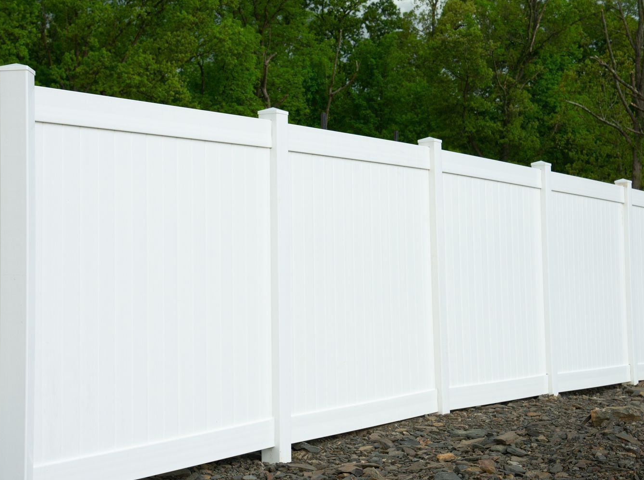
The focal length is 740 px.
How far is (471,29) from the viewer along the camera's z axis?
1053 inches

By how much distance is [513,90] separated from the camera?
2716 centimetres

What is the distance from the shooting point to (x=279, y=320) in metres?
4.45

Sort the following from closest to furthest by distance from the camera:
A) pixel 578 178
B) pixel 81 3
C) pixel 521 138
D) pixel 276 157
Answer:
pixel 276 157 < pixel 578 178 < pixel 81 3 < pixel 521 138

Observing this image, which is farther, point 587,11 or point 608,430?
point 587,11

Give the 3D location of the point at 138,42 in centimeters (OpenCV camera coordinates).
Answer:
(-587, -630, 2332)

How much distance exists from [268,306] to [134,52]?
1938cm

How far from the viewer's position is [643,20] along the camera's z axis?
804cm

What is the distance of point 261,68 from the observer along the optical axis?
26.6 meters

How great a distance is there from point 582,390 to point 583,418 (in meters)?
1.87

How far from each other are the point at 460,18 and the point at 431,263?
24.0 m

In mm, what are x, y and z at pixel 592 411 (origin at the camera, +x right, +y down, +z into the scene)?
(2017, 1281, 5592)

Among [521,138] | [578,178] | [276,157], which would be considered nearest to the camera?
[276,157]

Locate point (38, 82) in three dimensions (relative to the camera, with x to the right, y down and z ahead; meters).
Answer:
(-8.76, -4.87, 22.46)

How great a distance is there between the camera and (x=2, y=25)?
20.4 m

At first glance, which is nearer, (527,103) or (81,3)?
(81,3)

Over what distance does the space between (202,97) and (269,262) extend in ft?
68.4

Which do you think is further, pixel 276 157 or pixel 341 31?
pixel 341 31

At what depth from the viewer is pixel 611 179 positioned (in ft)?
75.6

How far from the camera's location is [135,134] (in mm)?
3887

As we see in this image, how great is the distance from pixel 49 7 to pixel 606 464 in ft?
74.9

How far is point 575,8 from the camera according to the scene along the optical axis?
1190 inches

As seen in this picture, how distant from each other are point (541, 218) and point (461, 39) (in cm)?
2110
